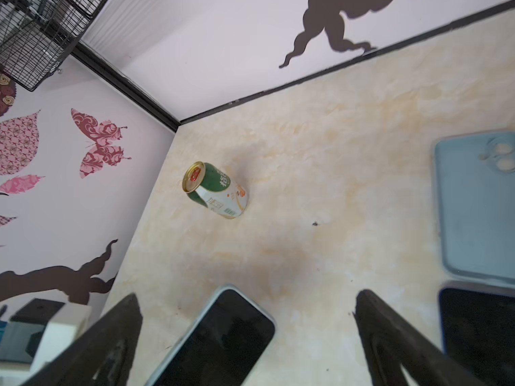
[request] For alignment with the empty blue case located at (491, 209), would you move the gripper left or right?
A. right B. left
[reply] A. right
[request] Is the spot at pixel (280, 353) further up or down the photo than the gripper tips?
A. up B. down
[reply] B. down
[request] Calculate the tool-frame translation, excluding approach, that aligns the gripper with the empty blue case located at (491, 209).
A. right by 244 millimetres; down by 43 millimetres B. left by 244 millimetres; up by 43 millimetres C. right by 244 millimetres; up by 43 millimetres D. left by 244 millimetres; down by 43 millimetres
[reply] A. right by 244 millimetres; down by 43 millimetres
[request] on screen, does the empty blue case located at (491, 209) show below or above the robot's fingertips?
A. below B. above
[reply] B. above
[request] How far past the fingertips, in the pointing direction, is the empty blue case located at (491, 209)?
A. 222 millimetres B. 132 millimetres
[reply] B. 132 millimetres
